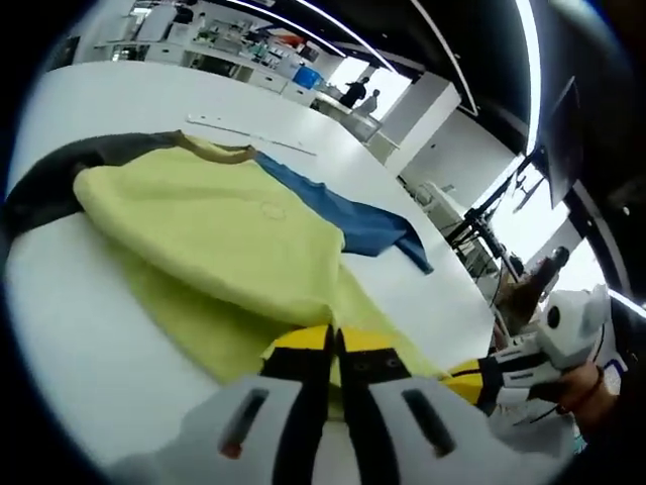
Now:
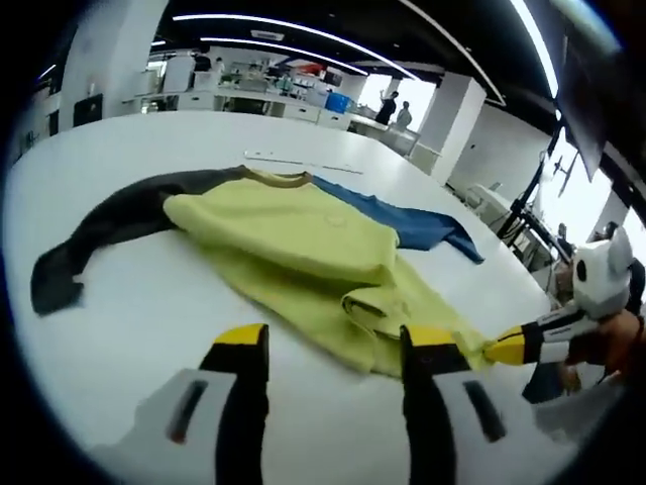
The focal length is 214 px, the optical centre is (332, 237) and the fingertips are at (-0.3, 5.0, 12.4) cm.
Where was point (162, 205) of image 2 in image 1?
[73, 181]
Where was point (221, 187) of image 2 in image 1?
[146, 157]
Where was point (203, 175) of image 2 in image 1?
[130, 139]
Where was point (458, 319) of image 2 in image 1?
[404, 343]
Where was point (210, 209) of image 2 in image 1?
[124, 189]
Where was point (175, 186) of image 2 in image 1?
[95, 154]
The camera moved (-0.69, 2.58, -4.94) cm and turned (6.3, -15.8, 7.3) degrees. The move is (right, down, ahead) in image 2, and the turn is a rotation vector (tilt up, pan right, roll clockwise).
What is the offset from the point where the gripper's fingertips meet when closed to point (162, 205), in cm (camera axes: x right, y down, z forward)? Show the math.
In image 1: (73, 181)
Lens distortion: too large to triangulate
Estimated depth ≈ 18.9 cm
Right of the camera ≈ -20.0 cm
Down from the camera ≈ -3.8 cm
Offset = (right, down, depth) - fingertips = (-20.0, -3.8, 18.9) - (-0.3, 5.0, 12.4) = (-19.7, -8.8, 6.5) cm
Between the fingers? no
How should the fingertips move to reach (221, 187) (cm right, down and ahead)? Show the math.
In image 1: (146, 157)
Lens distortion: too large to triangulate
Estimated depth ≈ 26.9 cm
Right of the camera ≈ -15.8 cm
Down from the camera ≈ -7.2 cm
Offset = (right, down, depth) - fingertips = (-15.8, -7.2, 26.9) - (-0.3, 5.0, 12.4) = (-15.5, -12.2, 14.5) cm
Between the fingers? no
